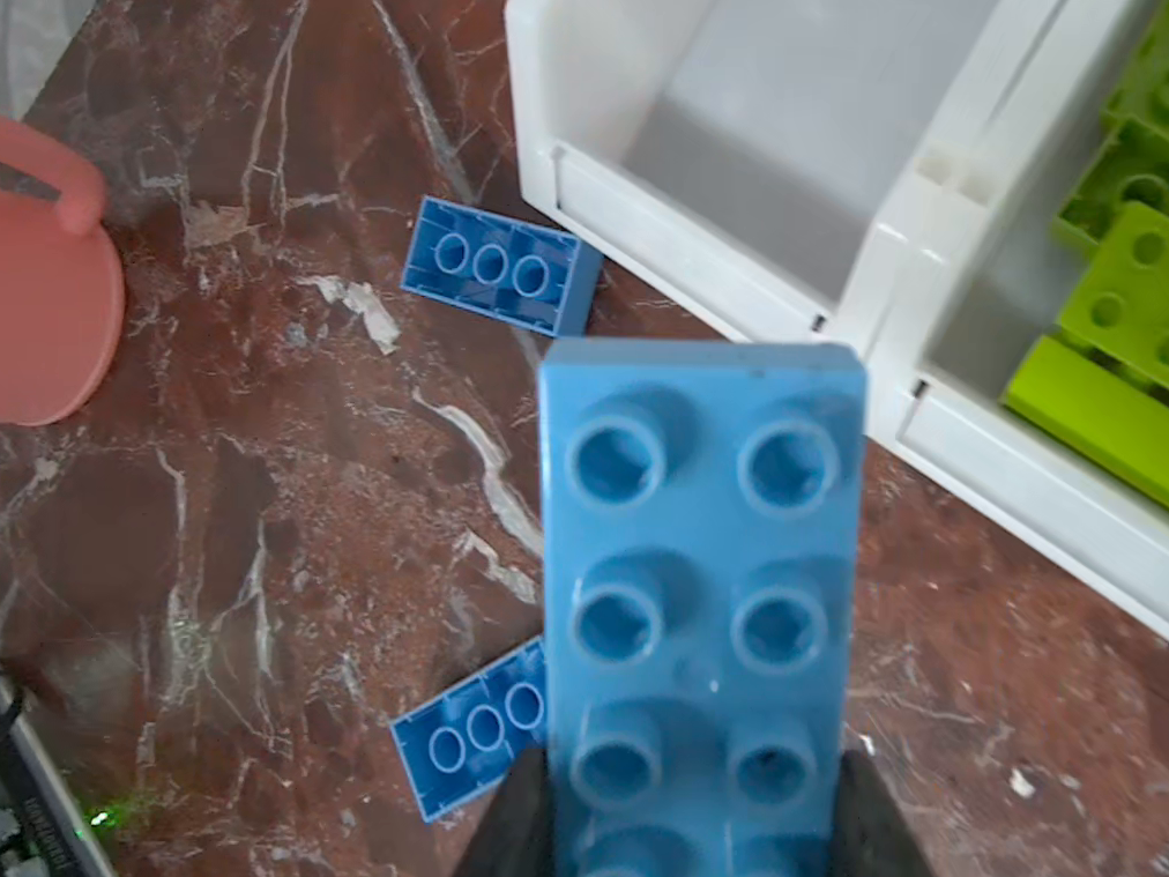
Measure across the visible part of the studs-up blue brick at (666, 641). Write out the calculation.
True size ≈ 3.1 cm
Opposite edges: (543, 638), (848, 646)
Size in the image = √((848 − 543)² + (646 − 638)²) = 305 px
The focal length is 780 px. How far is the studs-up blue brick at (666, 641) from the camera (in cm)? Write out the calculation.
Depth = focal length × true size ÷ size in the image = 780 × 3.1 ÷ 305 = 7.9 cm
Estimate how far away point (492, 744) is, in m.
0.249
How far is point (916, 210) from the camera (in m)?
0.167
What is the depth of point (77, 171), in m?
0.319
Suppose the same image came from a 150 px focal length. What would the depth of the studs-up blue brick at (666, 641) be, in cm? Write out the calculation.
Depth = focal length × true size ÷ size in the image = 150 × 3.1 ÷ 305 = 1.5 cm
